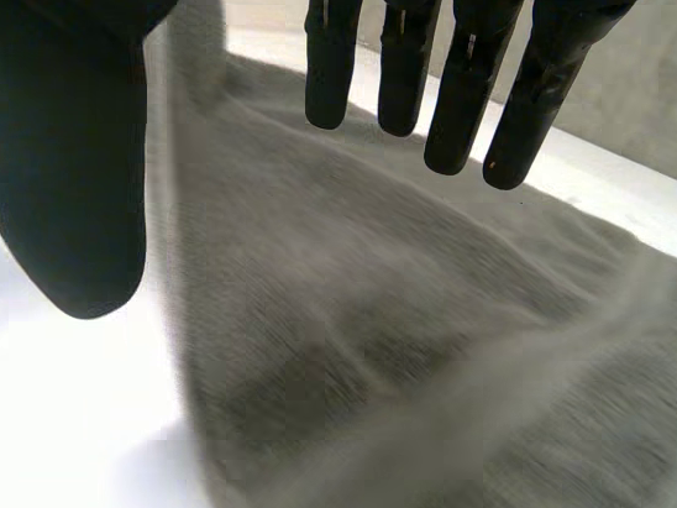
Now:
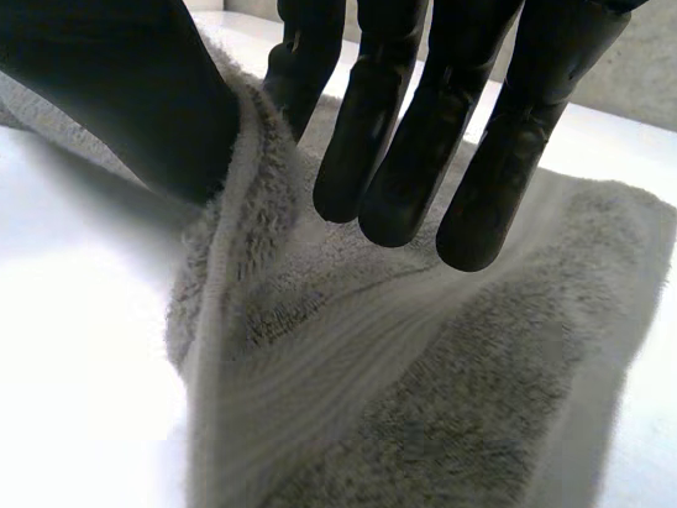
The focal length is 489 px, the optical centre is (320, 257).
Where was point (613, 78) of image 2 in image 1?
out of view
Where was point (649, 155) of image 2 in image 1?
out of view
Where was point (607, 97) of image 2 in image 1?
out of view
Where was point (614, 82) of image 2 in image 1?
out of view
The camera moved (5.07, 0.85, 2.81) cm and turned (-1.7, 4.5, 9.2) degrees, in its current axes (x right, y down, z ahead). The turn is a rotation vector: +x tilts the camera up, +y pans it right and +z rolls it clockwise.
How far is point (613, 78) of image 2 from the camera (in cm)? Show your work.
In image 1: out of view, so can't triangulate
Depth: about 58.1 cm
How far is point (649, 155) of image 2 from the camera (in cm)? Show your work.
In image 1: out of view, so can't triangulate
Depth: about 49.0 cm
